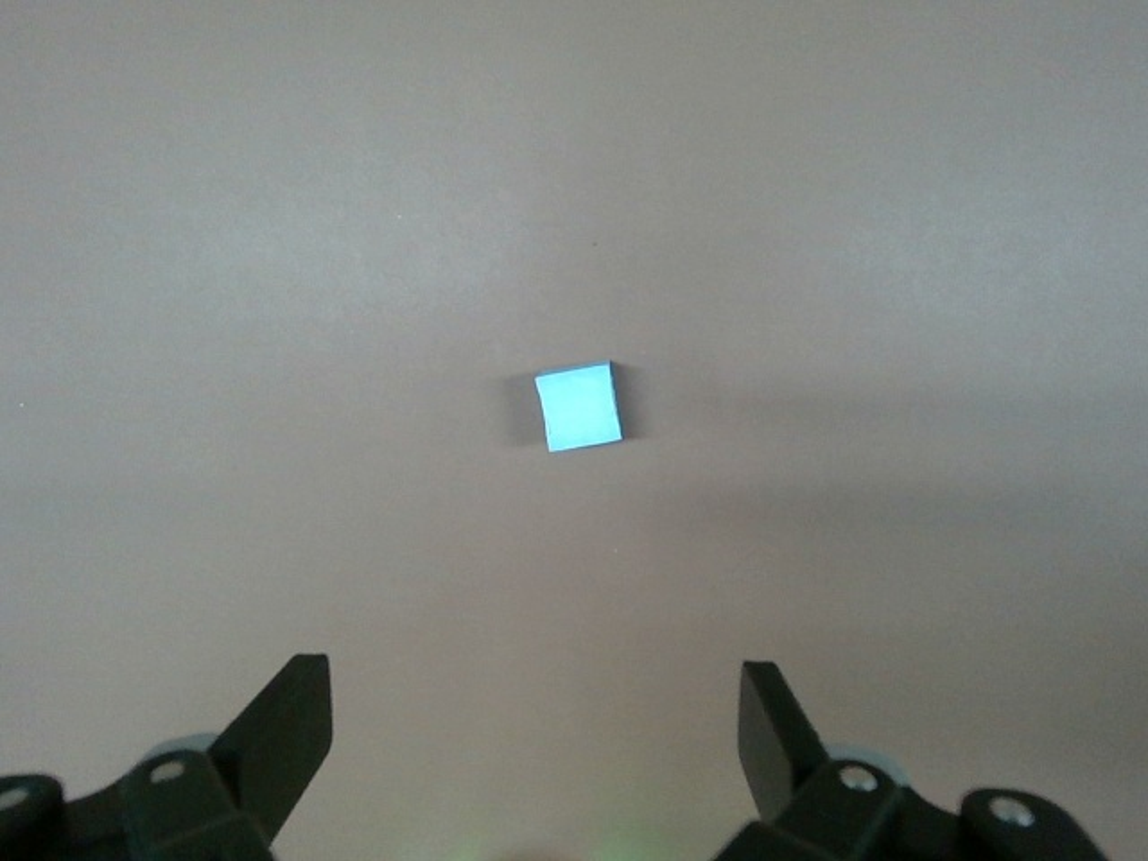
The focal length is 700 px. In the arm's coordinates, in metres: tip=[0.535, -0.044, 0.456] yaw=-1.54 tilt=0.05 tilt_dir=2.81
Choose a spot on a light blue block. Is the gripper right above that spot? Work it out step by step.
Light blue block: at (580, 404)
Where the gripper would land: (576, 446)
Gap right in the image ≈ 0.004 m
Gap up in the image ≈ 0.035 m
Image right, in the arm's axes = (cos(yaw), sin(yaw)) = (cos(-1.54), sin(-1.54)) = (0.031, -1.000)
Image up, in the arm's axes = (-sin(yaw), cos(yaw)) = (1.000, 0.031)
Move = gap right × image right + gap up × image up = 0.004 × (0.031, -1.000) + 0.035 × (1.000, 0.031) = (0.035, -0.003) m
Target = tip + move = (0.535, -0.044) + (0.035, -0.003) = (0.570, -0.047) m
Length of the move = √(0.035² + (-0.003)²) = 0.035 m
Lined up (within 0.02 m)? 0.035 ≥ 0.02, so no
